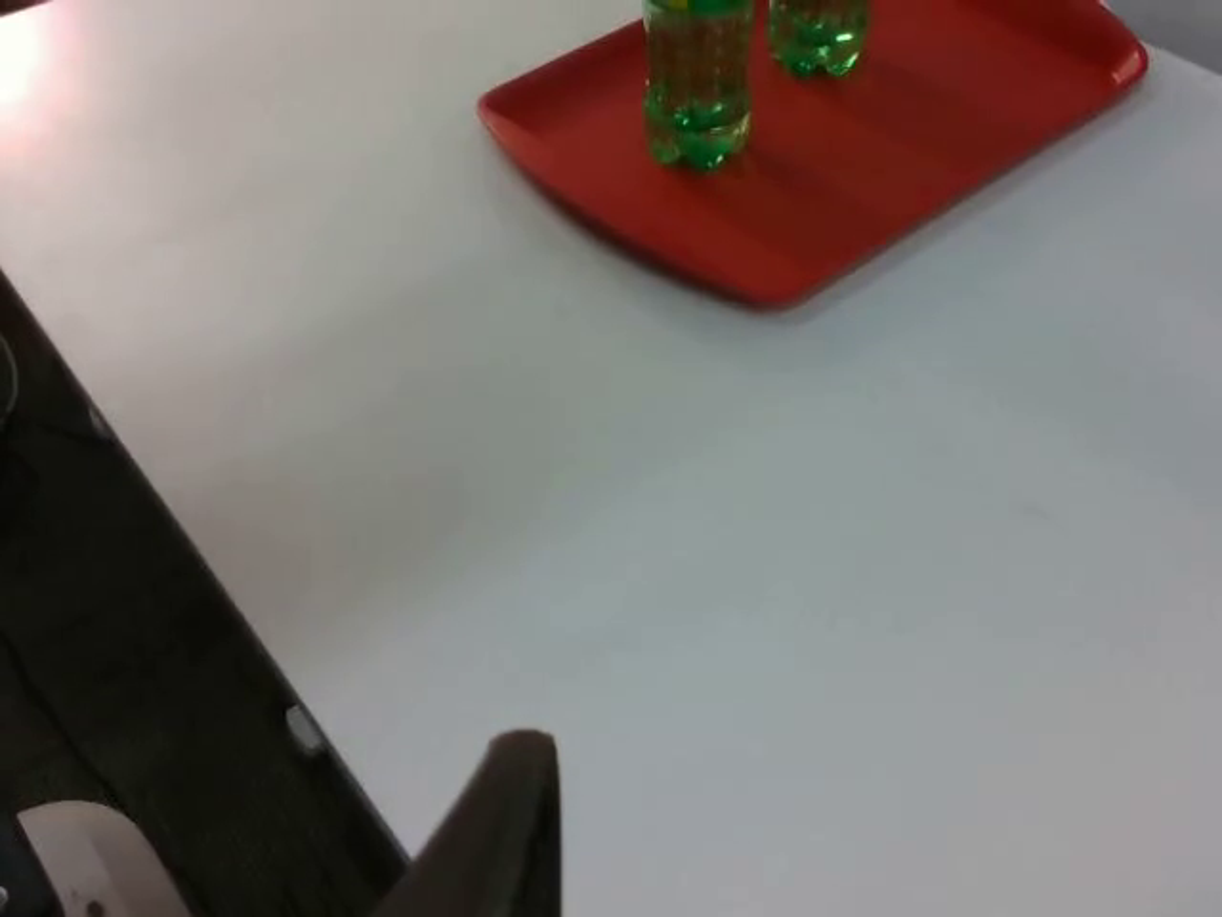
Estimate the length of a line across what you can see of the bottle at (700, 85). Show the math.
Actual size: about 5.5 cm
Edges: (648, 85), (747, 85)
Size in pixels = 747 - 648 = 99 px
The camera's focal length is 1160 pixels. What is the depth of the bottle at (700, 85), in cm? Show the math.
Distance from the camera = focal length * actual size / size in pixels = 1160 * 5.5 / 99 = 64.4 cm
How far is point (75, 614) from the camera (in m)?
1.431
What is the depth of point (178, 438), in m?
0.551
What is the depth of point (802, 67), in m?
0.729
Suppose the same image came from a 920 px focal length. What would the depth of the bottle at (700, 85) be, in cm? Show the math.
Distance from the camera = focal length * actual size / size in pixels = 920 * 5.5 / 99 = 51.1 cm
